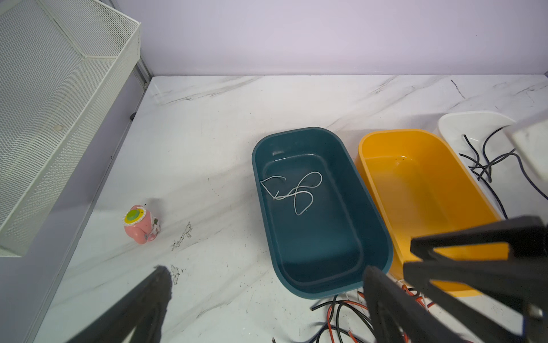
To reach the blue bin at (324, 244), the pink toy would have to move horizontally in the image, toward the right.
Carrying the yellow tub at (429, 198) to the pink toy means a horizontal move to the left in the frame.
